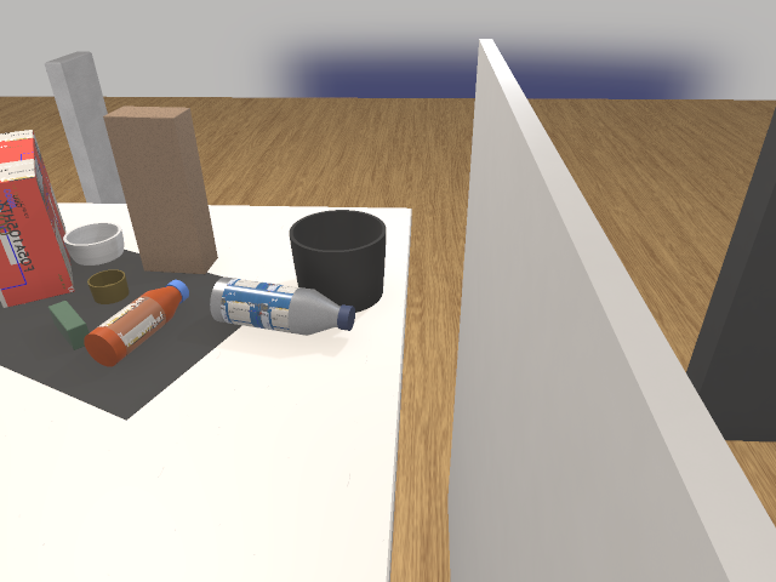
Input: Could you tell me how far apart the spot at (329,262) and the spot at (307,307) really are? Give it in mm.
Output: approximately 65 mm
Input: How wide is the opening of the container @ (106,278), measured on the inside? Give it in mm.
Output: approximately 44 mm
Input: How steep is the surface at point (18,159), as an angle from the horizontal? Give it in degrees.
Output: approximately 0 degrees
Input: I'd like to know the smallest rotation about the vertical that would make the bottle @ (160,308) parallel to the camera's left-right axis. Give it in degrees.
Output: approximately 69 degrees
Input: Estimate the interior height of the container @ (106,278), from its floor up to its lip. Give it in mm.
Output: approximately 21 mm
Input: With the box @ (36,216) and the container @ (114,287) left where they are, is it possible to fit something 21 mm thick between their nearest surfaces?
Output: yes
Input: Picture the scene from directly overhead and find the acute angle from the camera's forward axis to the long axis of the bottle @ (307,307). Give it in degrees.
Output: approximately 74 degrees
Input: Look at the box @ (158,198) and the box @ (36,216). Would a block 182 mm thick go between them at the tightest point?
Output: no
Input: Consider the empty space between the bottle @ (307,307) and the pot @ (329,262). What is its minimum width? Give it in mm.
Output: approximately 11 mm
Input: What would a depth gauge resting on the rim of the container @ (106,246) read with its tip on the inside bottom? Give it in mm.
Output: approximately 32 mm
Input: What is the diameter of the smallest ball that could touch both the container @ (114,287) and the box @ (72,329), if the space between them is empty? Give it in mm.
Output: approximately 40 mm
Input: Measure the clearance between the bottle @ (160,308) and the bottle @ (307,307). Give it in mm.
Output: approximately 54 mm
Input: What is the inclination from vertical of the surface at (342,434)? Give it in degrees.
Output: approximately 90 degrees
